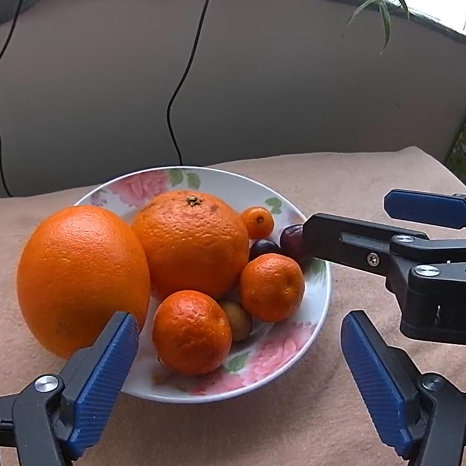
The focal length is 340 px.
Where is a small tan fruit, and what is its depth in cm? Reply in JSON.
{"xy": [239, 318], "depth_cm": 17.7}
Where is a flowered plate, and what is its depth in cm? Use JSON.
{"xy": [257, 360], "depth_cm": 16.3}
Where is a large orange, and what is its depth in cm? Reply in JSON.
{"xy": [83, 269], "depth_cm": 12.0}
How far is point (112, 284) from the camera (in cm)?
12.5
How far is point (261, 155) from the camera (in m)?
0.52
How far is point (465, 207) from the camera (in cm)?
15.7
